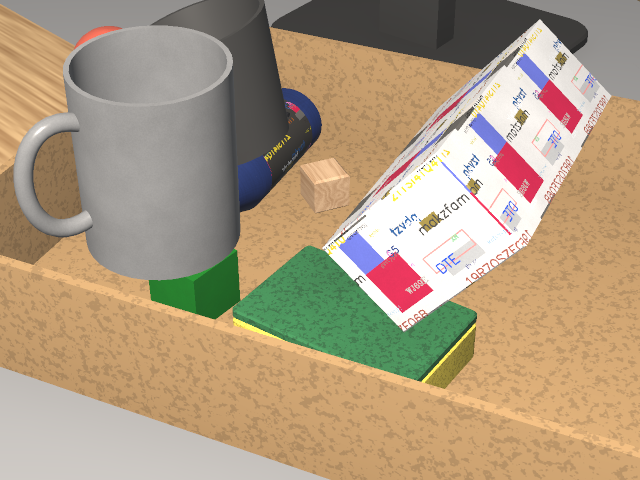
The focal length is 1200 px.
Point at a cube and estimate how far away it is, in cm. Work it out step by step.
Pixel: (325, 185)
Opposite edges: (320, 161), (330, 209)
Size in the image = sqrt((330 - 320)**2 + (209 - 161)**2) = 49 px
True size ~ 3.2 cm
Depth = focal length * true size / size in the image = 1200 * 3.2 / 49 = 78.4 cm
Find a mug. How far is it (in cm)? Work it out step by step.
Pixel: (146, 152)
Opposite edges: (119, 29), (130, 277)
Size in the image = sqrt((130 - 119)**2 + (277 - 29)**2) = 248 px
True size ~ 13.5 cm
Depth = focal length * true size / size in the image = 1200 * 13.5 / 248 = 65.3 cm
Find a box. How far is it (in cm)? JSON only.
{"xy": [471, 180], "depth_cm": 56.2}
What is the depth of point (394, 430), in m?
0.545
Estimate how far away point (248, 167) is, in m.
0.741
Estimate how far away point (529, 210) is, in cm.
58.0
